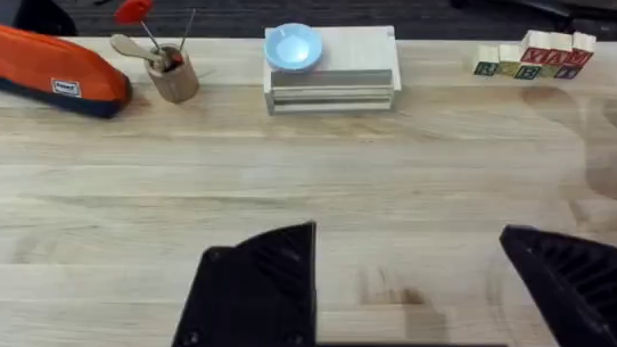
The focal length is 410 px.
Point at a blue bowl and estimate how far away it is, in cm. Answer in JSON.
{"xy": [295, 46], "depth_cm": 57.0}
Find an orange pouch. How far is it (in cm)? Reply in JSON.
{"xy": [42, 66], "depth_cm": 55.0}
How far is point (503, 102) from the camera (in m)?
0.611
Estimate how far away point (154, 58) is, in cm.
56.3
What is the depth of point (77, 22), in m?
1.509
